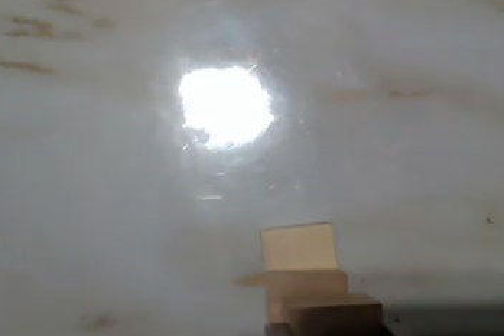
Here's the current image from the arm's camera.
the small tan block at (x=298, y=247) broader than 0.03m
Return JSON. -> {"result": false}
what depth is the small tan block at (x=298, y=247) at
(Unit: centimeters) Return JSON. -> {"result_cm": 29.4}
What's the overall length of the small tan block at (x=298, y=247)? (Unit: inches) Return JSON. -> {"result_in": 1.2}
